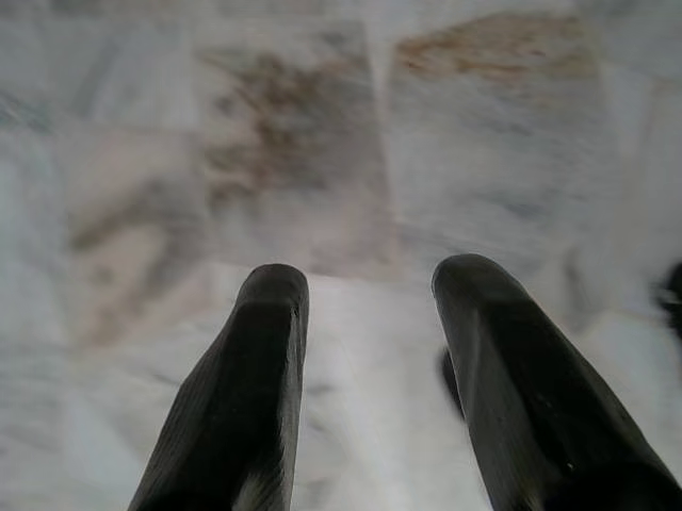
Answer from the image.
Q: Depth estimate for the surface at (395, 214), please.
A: Maybe 26.0 in.
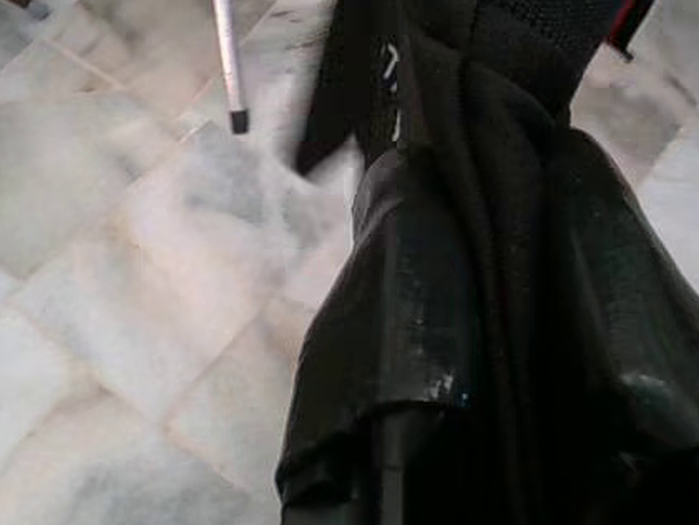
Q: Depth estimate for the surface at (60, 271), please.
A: Maybe 35.8 in.
